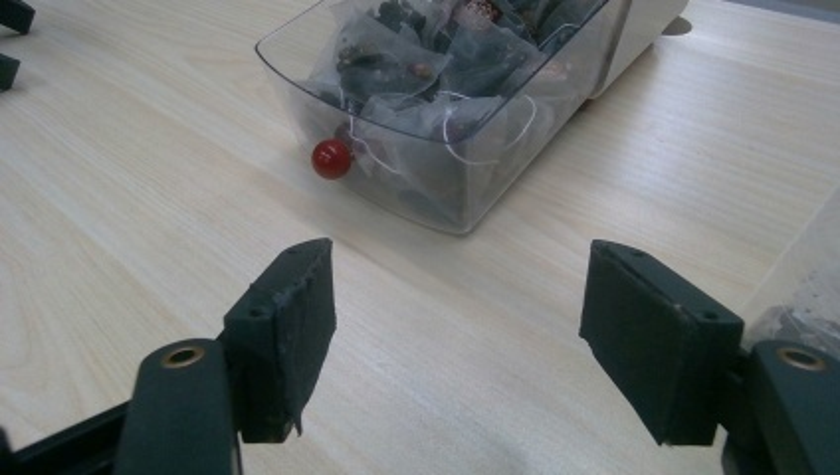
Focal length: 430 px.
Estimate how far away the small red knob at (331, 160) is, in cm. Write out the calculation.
Real size: about 1.7 cm
Edge pixels: (331, 139), (331, 179)
Size in pixels = 179 - 139 = 40 px
Depth = focal length * real size / size in pixels = 430 * 1.7 / 40 = 18.3 cm
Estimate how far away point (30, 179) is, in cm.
22.9
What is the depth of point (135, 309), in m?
0.18
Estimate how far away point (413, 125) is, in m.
0.17
